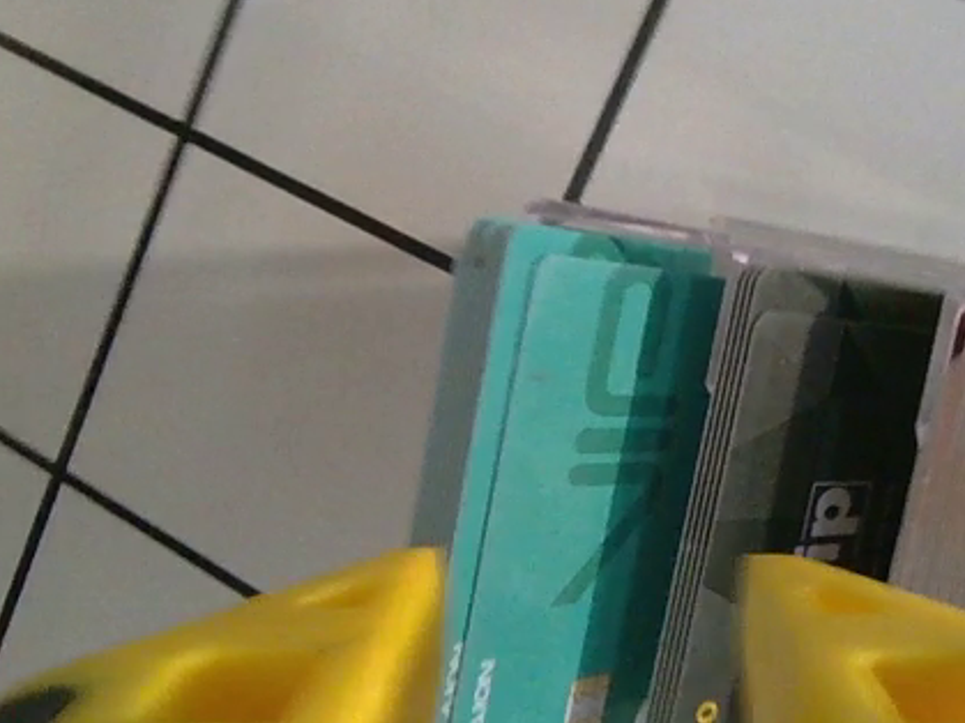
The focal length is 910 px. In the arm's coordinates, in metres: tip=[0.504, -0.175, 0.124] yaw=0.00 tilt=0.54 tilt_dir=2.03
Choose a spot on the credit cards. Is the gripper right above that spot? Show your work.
Credit cards: at (593, 468)
Where the gripper would land: (680, 479)
Error right in the picture ~ -0.012 m
Error up in the picture ~ 0.003 m
Picture right, in the arm's axes = (cos(yaw), sin(yaw)) = (cos(0.00), sin(0.00)) = (1.000, 0.000)
Picture up, in the arm's axes = (-sin(yaw), cos(yaw)) = (0.000, 1.000)
Move = error right * picture right + error up * picture up = -0.012 * (1.000, 0.000) + 0.003 * (0.000, 1.000) = (-0.012, 0.003) m
Target = tip + move = (0.504, -0.175) + (-0.012, 0.003) = (0.492, -0.172) m
Distance to move = sqrt((-0.012)**2 + 0.003**2) = 0.012 m
Lined up (within 0.02 m)? 0.012 < 0.02, so yes
